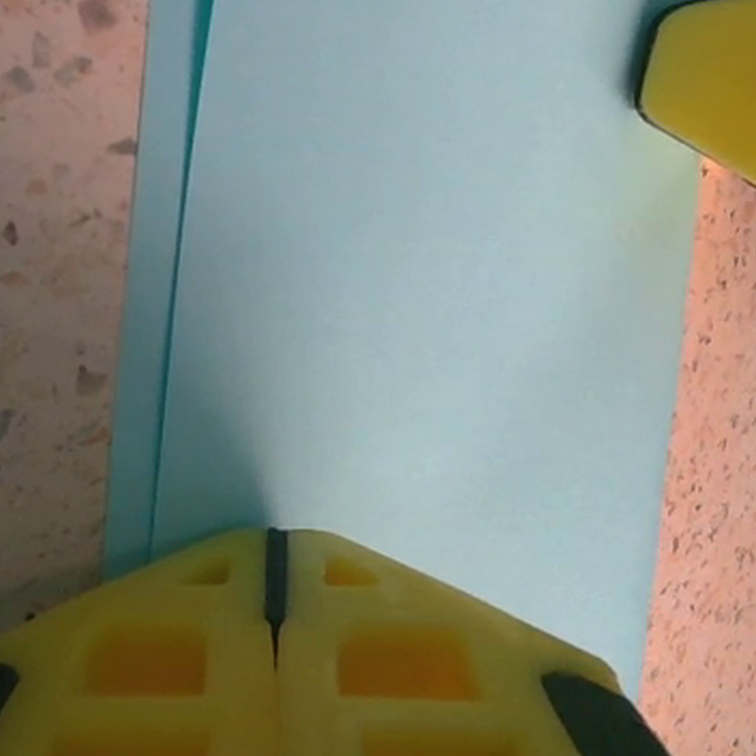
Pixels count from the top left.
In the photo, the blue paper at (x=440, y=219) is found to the right of the gripper.
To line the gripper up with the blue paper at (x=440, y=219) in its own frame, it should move 19 mm to the right and 32 mm up.
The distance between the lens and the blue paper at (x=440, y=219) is 102 mm.
